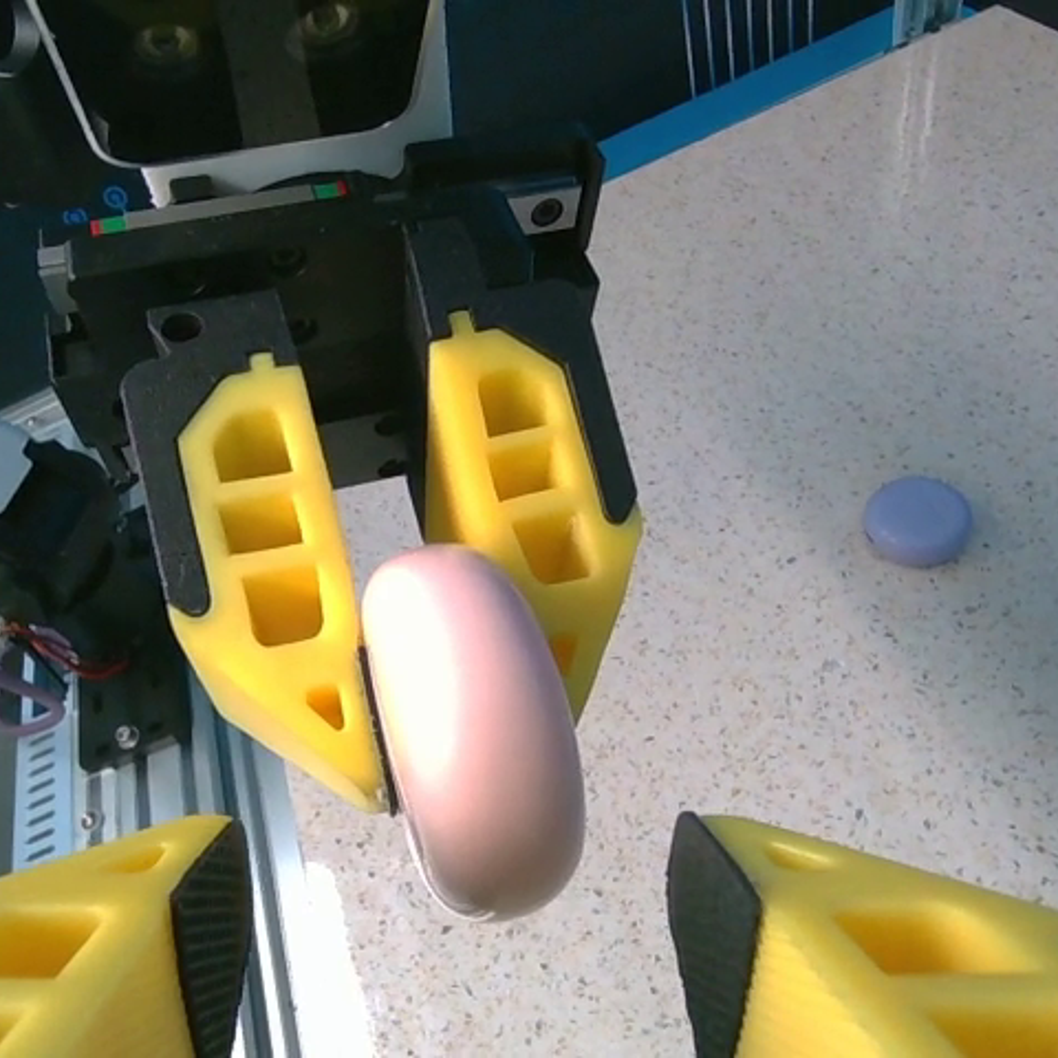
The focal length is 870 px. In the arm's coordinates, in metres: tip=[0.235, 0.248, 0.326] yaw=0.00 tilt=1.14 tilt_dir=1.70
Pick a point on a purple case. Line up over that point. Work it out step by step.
Purple case: at (918, 521)
Where the gripper would land: (465, 865)
Gap right in the image ≈ 0.157 m
Gap up in the image ≈ 0.239 m
Image right, in the arm's axes = (cos(yaw), sin(yaw)) = (cos(0.00), sin(0.00)) = (1.000, 0.000)
Image up, in the arm's axes = (-sin(yaw), cos(yaw)) = (0.000, 1.000)
Move = gap right × image right + gap up × image up = 0.157 × (1.000, 0.000) + 0.239 × (0.000, 1.000) = (0.157, 0.239) m
New position = tip + move = (0.235, 0.248) + (0.157, 0.239) = (0.392, 0.487) m
Distance to move = √(0.157² + 0.239²) = 0.286 m
Already lined up (within 0.02 m)? 0.286 ≥ 0.02, so no
